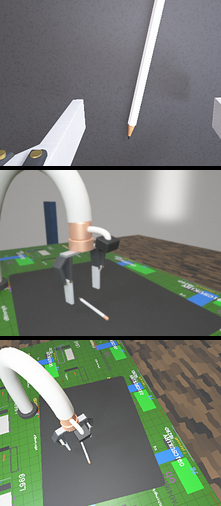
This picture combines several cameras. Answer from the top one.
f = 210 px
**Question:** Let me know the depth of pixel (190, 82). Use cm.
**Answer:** 17.0 cm.

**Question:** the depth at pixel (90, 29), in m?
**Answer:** 0.166 m.

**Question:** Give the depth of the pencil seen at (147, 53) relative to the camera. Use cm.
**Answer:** 16.0 cm.

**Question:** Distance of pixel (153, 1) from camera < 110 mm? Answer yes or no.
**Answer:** No.

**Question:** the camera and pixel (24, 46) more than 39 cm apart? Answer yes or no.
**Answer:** No.

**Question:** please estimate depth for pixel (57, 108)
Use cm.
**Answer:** 19.4 cm.

